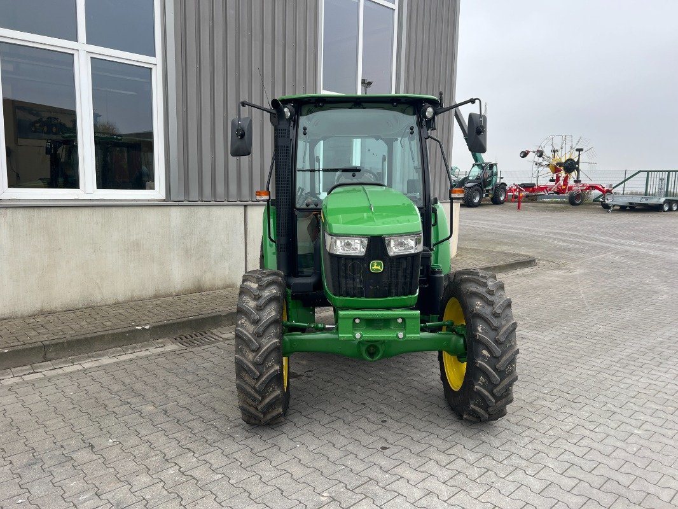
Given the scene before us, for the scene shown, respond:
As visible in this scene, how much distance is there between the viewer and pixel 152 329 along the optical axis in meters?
5.80

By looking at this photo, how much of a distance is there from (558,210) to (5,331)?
25837 mm

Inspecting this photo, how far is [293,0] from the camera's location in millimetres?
8289

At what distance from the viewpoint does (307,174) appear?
4465 mm

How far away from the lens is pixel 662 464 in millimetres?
3279

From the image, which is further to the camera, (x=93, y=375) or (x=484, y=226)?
(x=484, y=226)

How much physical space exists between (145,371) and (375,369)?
220 centimetres

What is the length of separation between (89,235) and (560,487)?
19.3 ft

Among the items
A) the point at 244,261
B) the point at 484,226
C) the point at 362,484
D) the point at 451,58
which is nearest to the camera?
the point at 362,484

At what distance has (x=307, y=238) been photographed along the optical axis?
14.8ft

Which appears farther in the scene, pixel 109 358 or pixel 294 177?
pixel 109 358

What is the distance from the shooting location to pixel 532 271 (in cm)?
1080

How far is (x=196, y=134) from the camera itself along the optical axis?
7.42 metres

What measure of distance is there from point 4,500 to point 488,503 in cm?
272

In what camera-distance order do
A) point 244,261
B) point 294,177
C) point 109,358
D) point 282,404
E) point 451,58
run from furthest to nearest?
point 451,58, point 244,261, point 109,358, point 294,177, point 282,404

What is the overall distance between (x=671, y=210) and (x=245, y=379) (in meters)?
28.6

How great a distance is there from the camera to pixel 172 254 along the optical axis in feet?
23.9

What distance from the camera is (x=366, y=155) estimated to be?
4523mm

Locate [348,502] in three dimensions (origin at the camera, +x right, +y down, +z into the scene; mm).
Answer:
(52, 1390, 2871)

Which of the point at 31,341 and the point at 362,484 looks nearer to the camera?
the point at 362,484

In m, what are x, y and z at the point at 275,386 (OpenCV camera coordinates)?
(-0.44, 0.90, 3.50)

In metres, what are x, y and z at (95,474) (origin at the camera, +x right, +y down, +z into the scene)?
(-1.49, 1.35, 3.13)

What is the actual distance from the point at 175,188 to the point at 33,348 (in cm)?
299
